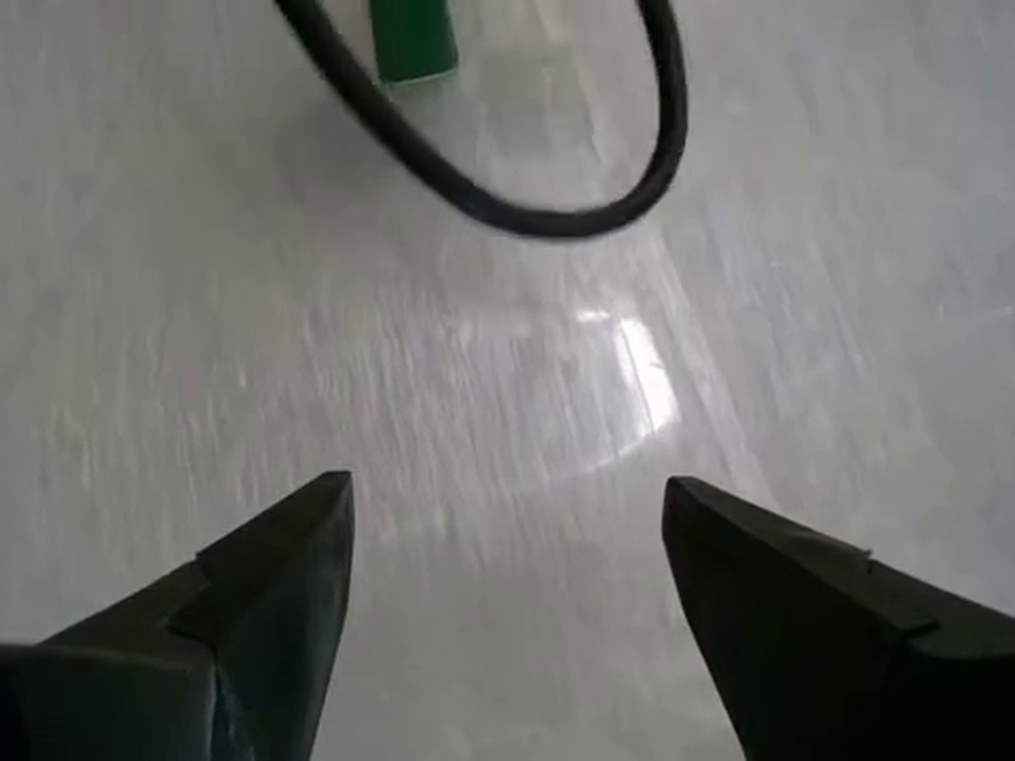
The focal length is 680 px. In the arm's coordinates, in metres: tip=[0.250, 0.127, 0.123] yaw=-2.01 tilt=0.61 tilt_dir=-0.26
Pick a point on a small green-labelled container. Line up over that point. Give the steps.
Small green-labelled container: at (400, 49)
Spot straight below the gripper: (523, 527)
Gap right in the image ≈ -0.044 m
Gap up in the image ≈ 0.184 m
Image right, in the arm's axes = (cos(yaw), sin(yaw)) = (cos(-2.01), sin(-2.01)) = (-0.425, -0.905)
Image up, in the arm's axes = (-sin(yaw), cos(yaw)) = (0.905, -0.425)
Move = gap right × image right + gap up × image up = -0.044 × (-0.425, -0.905) + 0.184 × (0.905, -0.425) = (0.185, -0.038) m
Target = tip + move = (0.250, 0.127) + (0.185, -0.038) = (0.435, 0.089) m
Length of the move = √(0.185² + (-0.038)²) = 0.189 m
Lined up to begin with (within 0.02 m)? 0.189 ≥ 0.02, so no
